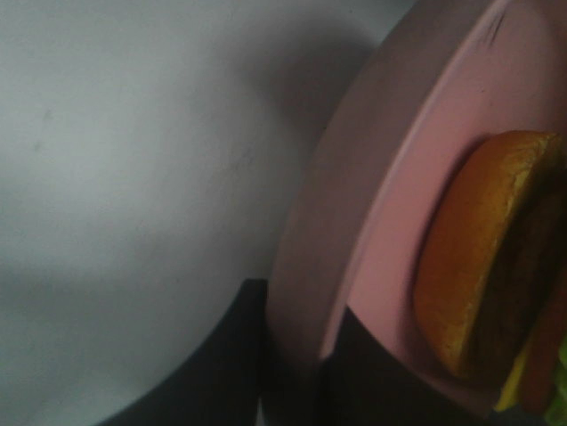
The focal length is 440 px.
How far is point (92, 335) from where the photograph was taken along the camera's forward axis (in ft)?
0.517

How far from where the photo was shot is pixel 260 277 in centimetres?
21.8

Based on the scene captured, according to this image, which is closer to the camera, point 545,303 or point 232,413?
point 232,413

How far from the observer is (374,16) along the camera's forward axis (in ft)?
0.713

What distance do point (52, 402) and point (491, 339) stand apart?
15.2 centimetres

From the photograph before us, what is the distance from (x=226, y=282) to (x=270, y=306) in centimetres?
10.9

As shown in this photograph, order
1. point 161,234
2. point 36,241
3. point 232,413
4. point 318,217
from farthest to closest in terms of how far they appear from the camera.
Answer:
point 161,234 > point 36,241 > point 318,217 > point 232,413

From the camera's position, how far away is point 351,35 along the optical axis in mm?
209

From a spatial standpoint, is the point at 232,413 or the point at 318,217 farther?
the point at 318,217

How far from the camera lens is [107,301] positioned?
158 mm

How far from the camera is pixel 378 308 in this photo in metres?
0.144

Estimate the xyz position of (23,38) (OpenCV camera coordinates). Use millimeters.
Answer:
(-68, -45, 115)

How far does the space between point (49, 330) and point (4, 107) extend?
0.071 m

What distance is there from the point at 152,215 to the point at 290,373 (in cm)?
9.4

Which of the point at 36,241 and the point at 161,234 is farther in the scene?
the point at 161,234

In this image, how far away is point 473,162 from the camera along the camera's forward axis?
0.504ft

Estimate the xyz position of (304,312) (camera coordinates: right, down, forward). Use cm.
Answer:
(0.4, 1.8, 8.2)

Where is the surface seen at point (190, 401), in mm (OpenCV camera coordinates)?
(-14, 27, 66)

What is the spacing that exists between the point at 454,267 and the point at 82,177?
123mm

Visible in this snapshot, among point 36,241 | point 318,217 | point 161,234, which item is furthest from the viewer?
point 161,234

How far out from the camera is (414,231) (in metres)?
0.149

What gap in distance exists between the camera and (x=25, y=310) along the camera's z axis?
0.452 ft
